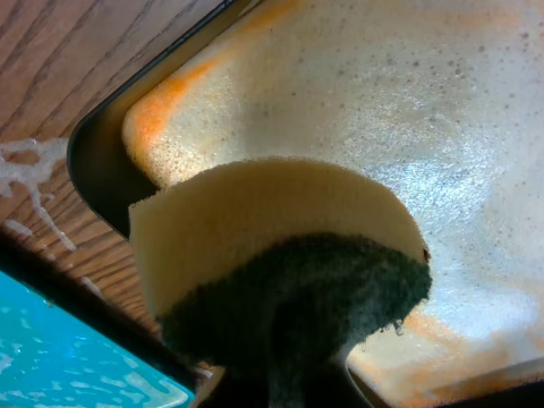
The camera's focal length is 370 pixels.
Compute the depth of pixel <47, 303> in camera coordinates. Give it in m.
about 0.213 m
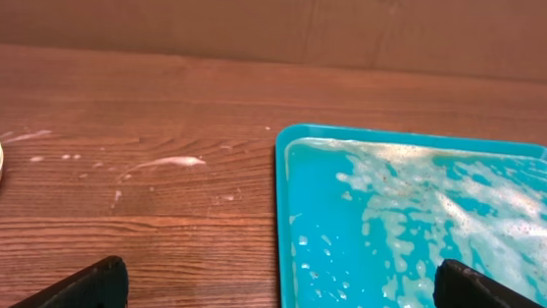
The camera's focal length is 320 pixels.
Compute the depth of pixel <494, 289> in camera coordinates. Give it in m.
about 0.071 m
